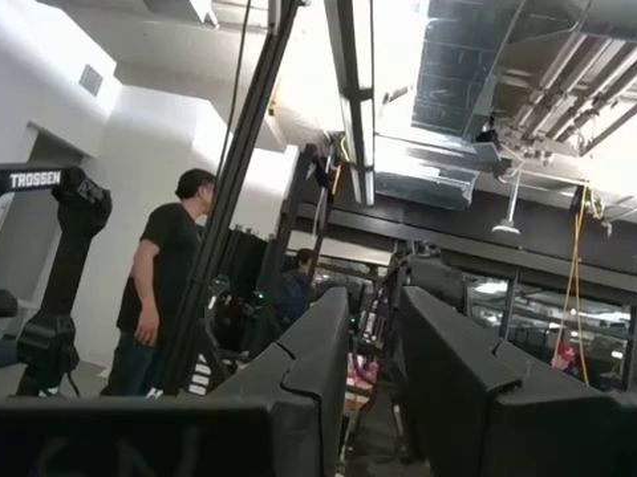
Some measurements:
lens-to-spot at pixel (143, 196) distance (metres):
3.5
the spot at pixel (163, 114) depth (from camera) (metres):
3.6
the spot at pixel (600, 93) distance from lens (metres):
2.4
